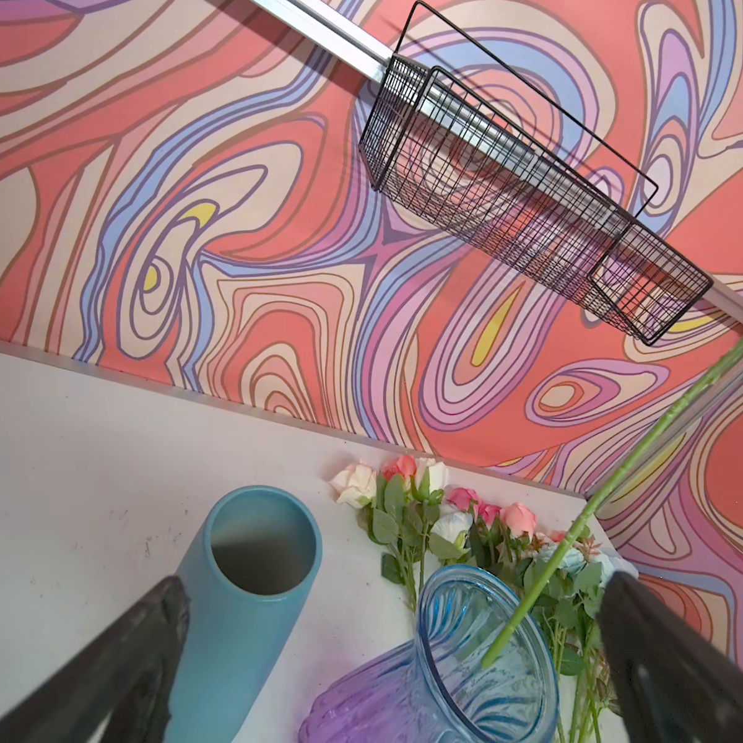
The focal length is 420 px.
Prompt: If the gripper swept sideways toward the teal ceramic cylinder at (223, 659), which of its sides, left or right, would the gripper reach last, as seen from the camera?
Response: Left.

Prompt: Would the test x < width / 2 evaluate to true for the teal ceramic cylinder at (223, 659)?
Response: Yes.

